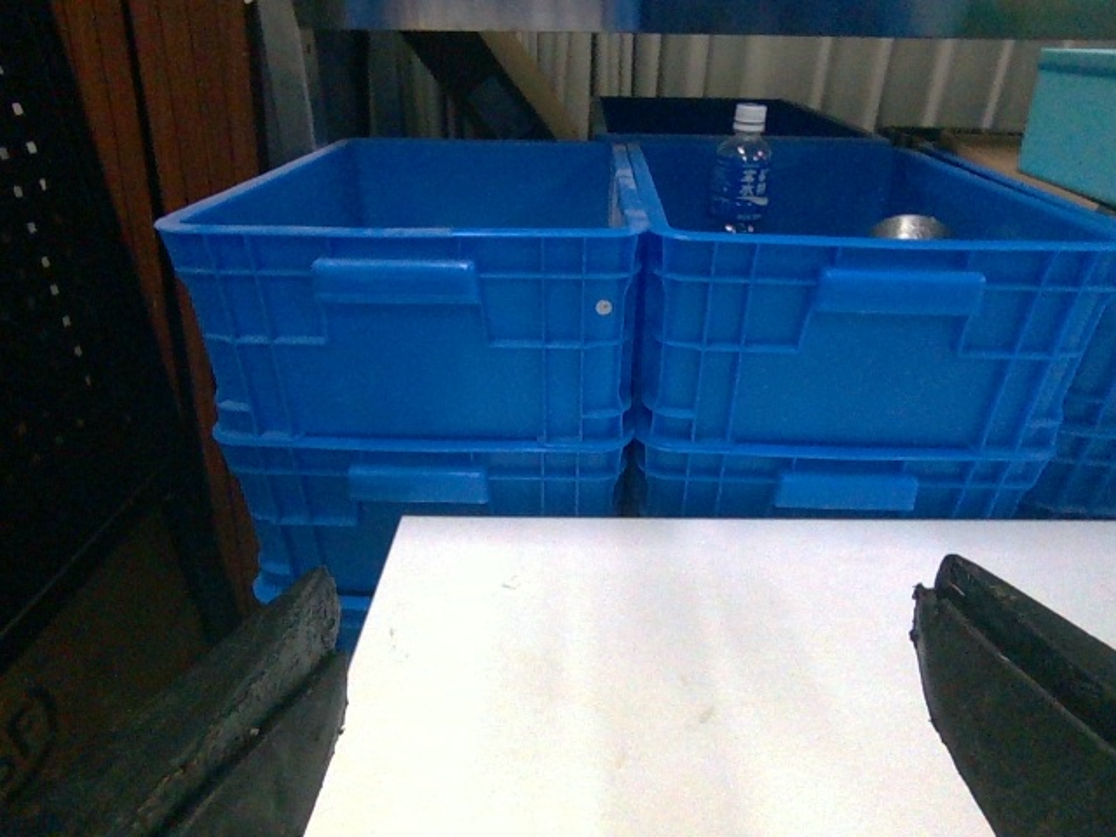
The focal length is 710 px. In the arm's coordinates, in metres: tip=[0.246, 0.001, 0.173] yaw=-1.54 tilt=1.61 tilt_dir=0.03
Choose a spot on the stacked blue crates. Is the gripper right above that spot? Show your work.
Stacked blue crates: pixel (421, 297)
Going straight down, the gripper lands: below the image
Offset right in the image: about -0.100 m
Offset up in the image: about 0.351 m
Image right, in the arm's axes = (cos(yaw), sin(yaw)) = (cos(-1.54), sin(-1.54)) = (0.031, -1.000)
Image up, in the arm's axes = (-sin(yaw), cos(yaw)) = (1.000, 0.031)
Move = offset right * image right + offset up * image up = -0.100 * (0.031, -1.000) + 0.351 * (1.000, 0.031) = (0.348, 0.111) m
Goal = tip + move = (0.246, 0.001) + (0.348, 0.111) = (0.594, 0.112) m
Length of the move = sqrt(0.348^2 + 0.111^2) = 0.365 m
Lined up (within 0.02 m)? 0.365 >= 0.02, so no
